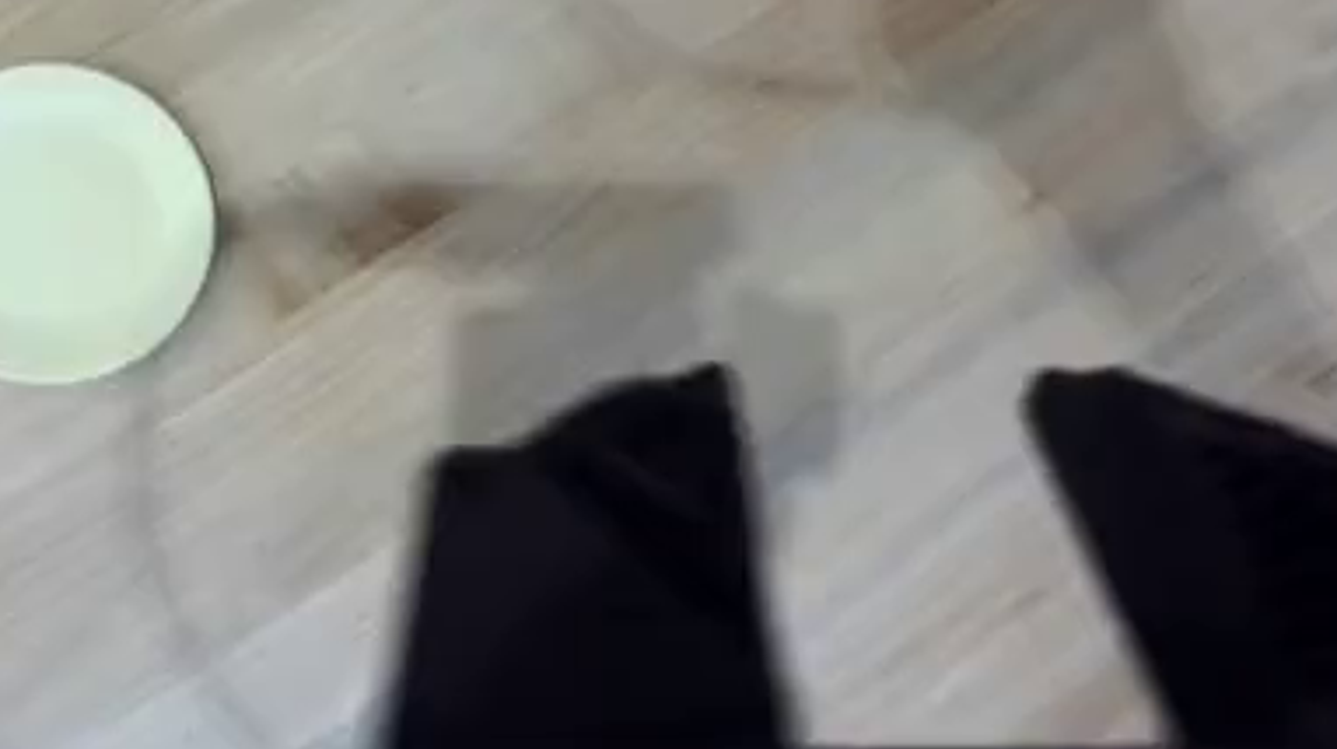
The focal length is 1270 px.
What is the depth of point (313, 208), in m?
0.474
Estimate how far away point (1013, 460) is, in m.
0.499
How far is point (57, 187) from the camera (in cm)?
46.3
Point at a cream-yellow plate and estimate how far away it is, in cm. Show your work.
Position in the image: (47, 215)
Endpoints: (49, 64), (49, 383)
Size in the image = 383 - 64 = 319 px
Physical size ≈ 11.5 cm
Distance from the camera = focal length * physical size / size in the image = 1270 * 11.5 / 319 = 45.8 cm
